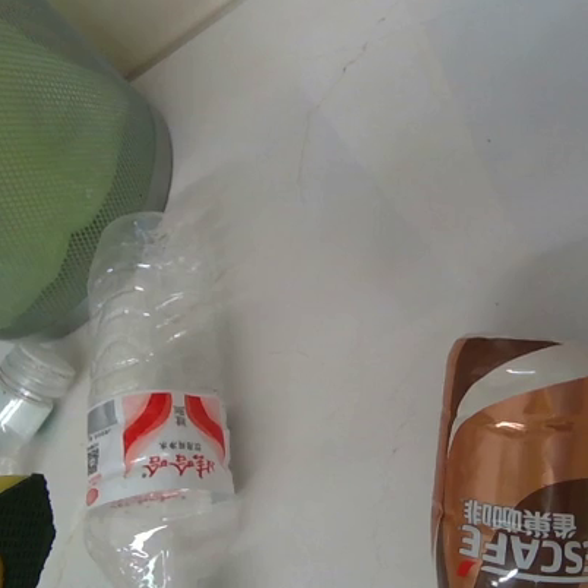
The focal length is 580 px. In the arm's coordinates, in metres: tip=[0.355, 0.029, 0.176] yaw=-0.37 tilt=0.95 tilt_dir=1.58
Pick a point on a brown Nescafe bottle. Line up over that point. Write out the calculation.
Brown Nescafe bottle: at (522, 492)
Where the gripper would land: (483, 523)
Gap right in the image ≈ 0.013 m
Gap up in the image ≈ 0.008 m
Image right, in the arm's axes = (cos(yaw), sin(yaw)) = (cos(-0.37), sin(-0.37)) = (0.932, -0.362)
Image up, in the arm's axes = (-sin(yaw), cos(yaw)) = (0.362, 0.932)
Move = gap right × image right + gap up × image up = 0.013 × (0.932, -0.362) + 0.008 × (0.362, 0.932) = (0.015, 0.003) m
Goal = tip + move = (0.355, 0.029) + (0.015, 0.003) = (0.370, 0.032) m
Length of the move = √(0.015² + 0.003²) = 0.015 m
Already lined up (within 0.02 m)? 0.015 < 0.02, so yes
